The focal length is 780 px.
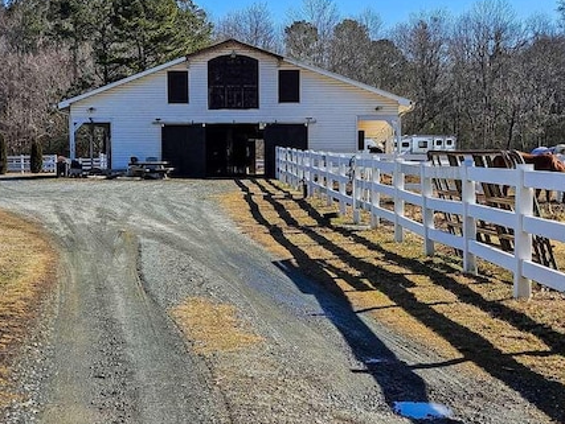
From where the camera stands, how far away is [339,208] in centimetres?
1592

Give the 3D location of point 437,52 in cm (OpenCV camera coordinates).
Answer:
(1203, -1245, 6097)

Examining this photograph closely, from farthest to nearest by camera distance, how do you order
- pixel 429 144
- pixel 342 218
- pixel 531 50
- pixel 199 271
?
pixel 531 50, pixel 429 144, pixel 342 218, pixel 199 271

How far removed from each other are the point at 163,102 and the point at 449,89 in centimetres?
3278

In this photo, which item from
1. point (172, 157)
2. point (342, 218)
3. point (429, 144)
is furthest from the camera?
point (429, 144)

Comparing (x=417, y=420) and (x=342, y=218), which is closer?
(x=417, y=420)

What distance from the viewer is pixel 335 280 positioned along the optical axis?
8.56 m

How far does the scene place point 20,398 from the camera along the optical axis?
445 cm

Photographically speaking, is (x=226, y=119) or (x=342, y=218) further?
(x=226, y=119)

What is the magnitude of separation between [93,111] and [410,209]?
19827 millimetres

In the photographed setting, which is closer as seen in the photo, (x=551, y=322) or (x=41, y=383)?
(x=41, y=383)

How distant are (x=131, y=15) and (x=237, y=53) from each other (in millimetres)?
17445

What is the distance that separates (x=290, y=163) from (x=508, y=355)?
18.8m

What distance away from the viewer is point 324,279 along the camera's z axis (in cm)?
869

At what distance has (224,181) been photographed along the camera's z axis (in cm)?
2829

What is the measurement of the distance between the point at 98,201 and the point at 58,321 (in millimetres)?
12454

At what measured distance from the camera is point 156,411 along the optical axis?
4.29 metres

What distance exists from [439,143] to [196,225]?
37.2 metres

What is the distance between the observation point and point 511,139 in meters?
54.6

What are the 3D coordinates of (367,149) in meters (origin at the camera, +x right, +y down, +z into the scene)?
(3.71, -2.73, 34.34)

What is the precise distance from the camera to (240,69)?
3258 cm

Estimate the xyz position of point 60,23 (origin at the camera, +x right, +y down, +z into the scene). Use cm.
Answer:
(-1613, -1373, 5650)

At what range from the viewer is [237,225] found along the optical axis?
46.2 ft
